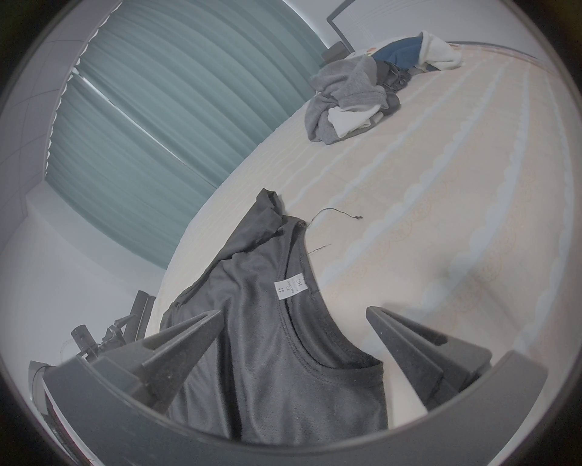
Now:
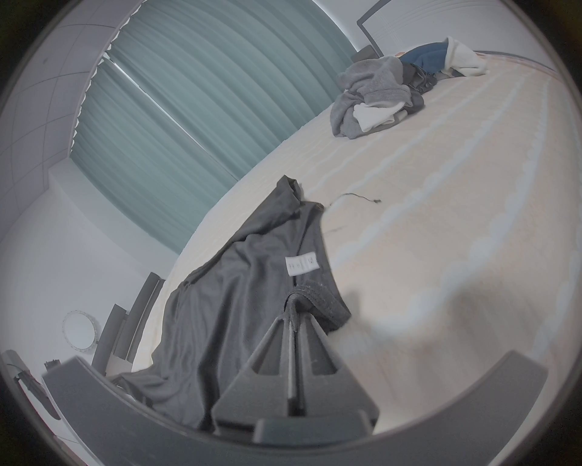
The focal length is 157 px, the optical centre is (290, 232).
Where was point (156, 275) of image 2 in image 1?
[145, 293]
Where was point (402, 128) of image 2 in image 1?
[379, 131]
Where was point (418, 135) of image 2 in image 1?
[396, 140]
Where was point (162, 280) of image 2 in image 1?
[151, 298]
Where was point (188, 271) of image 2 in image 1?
[178, 291]
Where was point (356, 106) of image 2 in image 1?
[330, 110]
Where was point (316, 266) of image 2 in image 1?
[305, 287]
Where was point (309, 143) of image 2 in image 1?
[285, 148]
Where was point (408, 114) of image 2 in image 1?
[384, 115]
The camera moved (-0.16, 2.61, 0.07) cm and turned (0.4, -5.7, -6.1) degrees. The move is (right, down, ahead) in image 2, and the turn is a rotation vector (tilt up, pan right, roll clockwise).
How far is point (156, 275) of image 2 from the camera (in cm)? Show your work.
In image 1: (145, 293)
Lens distortion: too large to triangulate
Depth by eye ≈ 174.5 cm
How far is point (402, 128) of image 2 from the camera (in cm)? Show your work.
In image 1: (379, 131)
Lens distortion: too large to triangulate
Depth by eye ≈ 19.8 cm
